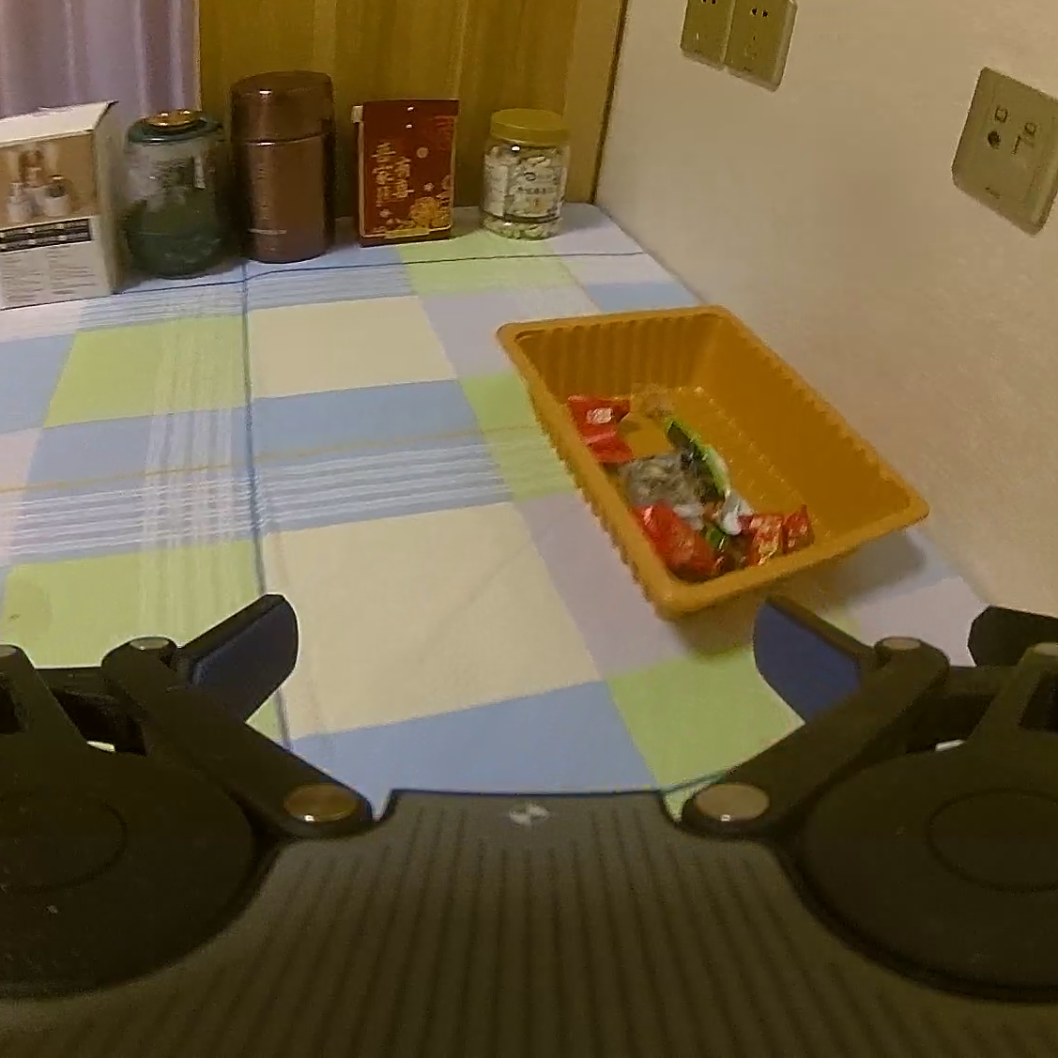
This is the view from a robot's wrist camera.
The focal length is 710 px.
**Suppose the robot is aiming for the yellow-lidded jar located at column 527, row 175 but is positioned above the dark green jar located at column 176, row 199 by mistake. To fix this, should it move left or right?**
Right

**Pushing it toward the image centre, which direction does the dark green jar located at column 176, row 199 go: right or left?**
Right

